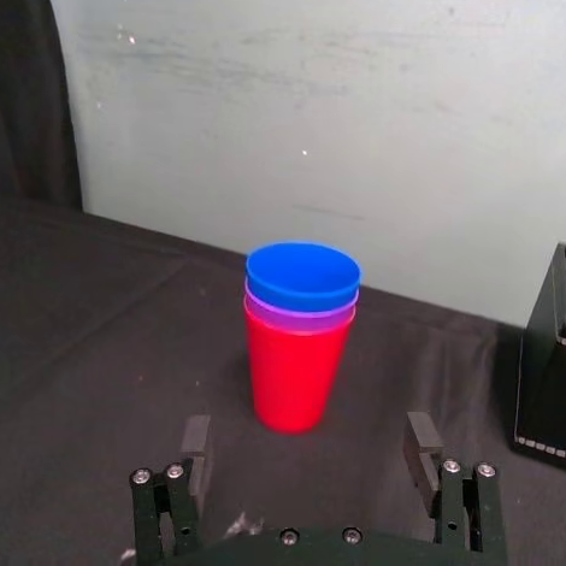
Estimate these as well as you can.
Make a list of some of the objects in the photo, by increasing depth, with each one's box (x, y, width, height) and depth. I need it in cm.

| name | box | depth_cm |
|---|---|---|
| purple cup | [244, 288, 114, 44] | 24.4 |
| red cup | [244, 307, 110, 127] | 26.2 |
| blue cup | [247, 242, 114, 70] | 29.5 |

